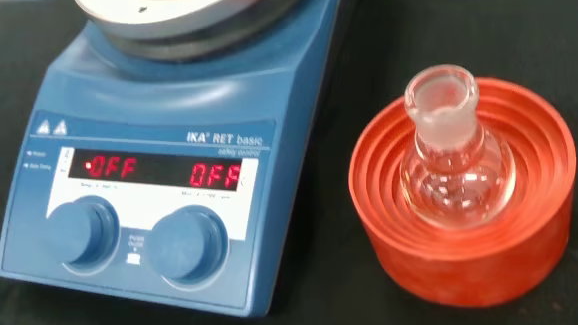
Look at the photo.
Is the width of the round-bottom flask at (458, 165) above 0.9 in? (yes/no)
Yes

